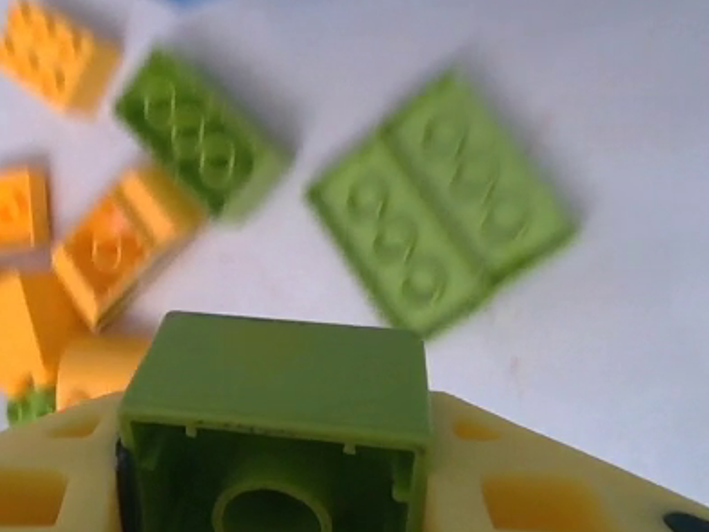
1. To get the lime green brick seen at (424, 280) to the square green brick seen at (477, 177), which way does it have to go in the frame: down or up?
up
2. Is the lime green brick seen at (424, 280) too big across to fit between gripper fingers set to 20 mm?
yes
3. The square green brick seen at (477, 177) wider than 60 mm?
no
